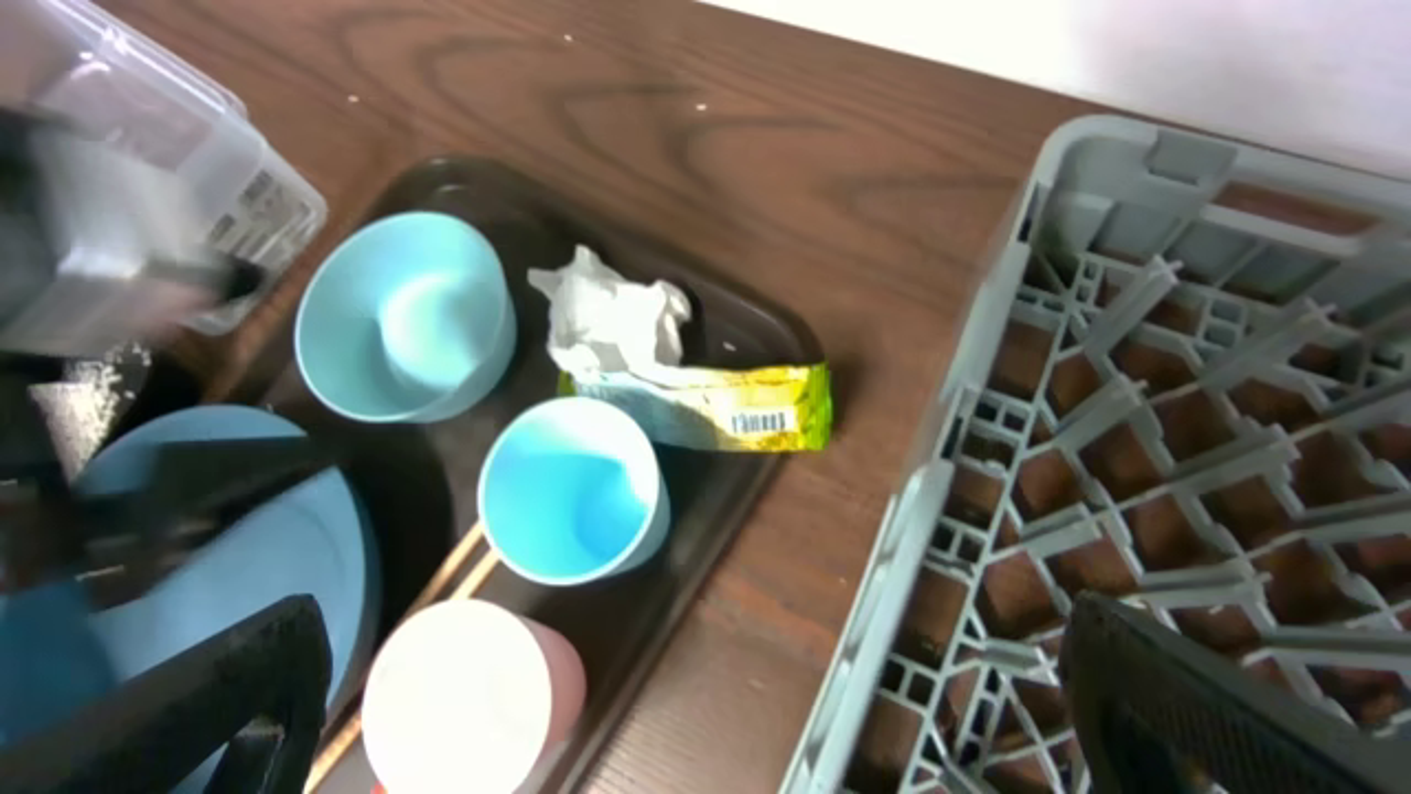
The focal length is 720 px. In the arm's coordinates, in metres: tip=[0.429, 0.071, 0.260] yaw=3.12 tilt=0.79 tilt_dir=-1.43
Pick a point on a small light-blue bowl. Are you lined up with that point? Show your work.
Small light-blue bowl: at (404, 327)
Where the gripper would land if lowered vertically: (787, 653)
Error right in the picture ~ -0.222 m
Error up in the picture ~ 0.180 m
Picture right, in the arm's axes = (cos(yaw), sin(yaw)) = (cos(3.12), sin(3.12)) = (-1.000, 0.022)
Picture up, in the arm's axes = (-sin(yaw), cos(yaw)) = (-0.022, -1.000)
Move = error right * picture right + error up * picture up = -0.222 * (-1.000, 0.022) + 0.180 * (-0.022, -1.000) = (0.218, -0.185) m
Goal = tip + move = (0.429, 0.071) + (0.218, -0.185) = (0.647, -0.114) m
Length of the move = sqrt(0.218**2 + (-0.185)**2) = 0.286 m
Lined up (within 0.02 m)? 0.286 >= 0.02, so no
